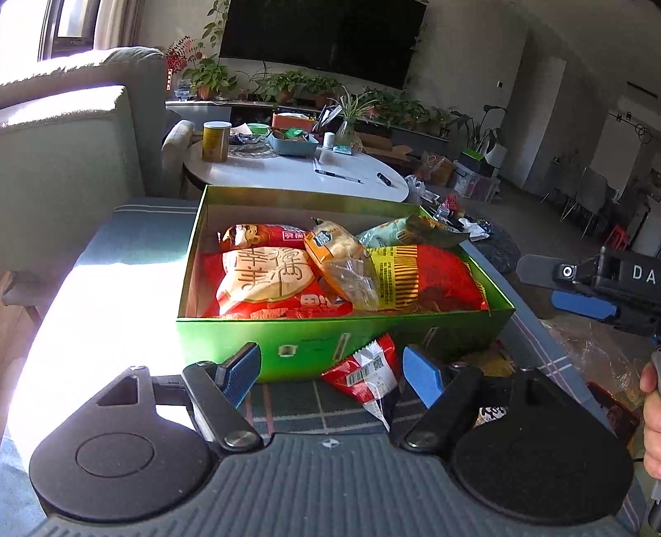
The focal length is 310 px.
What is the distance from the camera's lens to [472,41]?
211.8cm

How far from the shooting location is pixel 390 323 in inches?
7.94

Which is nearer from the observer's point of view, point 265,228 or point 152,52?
point 265,228

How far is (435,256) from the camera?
10.28 inches

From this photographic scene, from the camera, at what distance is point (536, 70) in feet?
8.805

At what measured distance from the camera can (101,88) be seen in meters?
0.294

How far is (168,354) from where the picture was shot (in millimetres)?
212

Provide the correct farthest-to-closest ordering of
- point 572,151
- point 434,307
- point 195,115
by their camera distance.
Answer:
point 572,151 → point 195,115 → point 434,307

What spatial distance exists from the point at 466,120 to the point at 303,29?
1.747 m

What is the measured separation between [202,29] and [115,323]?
2.352 meters

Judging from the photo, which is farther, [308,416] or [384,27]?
[384,27]

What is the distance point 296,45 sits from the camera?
6.049 feet

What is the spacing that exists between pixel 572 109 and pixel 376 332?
490.8 cm

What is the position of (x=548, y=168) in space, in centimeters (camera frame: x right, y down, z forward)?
(306.1, -153.1, 339.9)

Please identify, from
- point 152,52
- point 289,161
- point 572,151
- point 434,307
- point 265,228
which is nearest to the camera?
point 434,307

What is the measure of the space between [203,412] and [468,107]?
3392mm

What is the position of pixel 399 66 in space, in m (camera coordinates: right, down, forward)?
(0.585, -1.794, 2.164)

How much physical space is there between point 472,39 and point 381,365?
3.318 meters

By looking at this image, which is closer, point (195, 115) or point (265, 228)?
point (265, 228)

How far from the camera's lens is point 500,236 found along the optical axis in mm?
1073

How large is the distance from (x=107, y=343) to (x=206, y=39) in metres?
2.352

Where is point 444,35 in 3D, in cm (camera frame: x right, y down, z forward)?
(103.2, -219.1, 204.3)

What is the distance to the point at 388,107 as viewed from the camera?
89.55 inches
